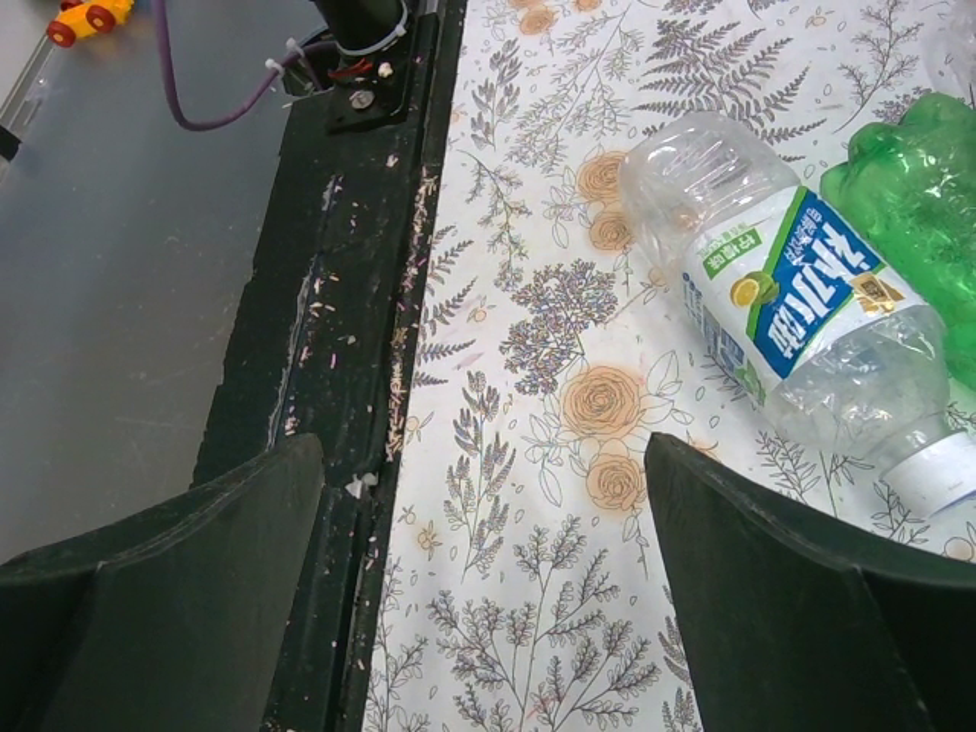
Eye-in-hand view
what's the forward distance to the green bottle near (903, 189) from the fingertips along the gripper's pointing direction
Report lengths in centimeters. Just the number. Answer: 13.0
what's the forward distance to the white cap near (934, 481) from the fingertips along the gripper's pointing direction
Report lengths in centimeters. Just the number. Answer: 1.9
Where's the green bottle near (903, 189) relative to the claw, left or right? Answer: right
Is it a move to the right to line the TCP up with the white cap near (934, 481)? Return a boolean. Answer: True
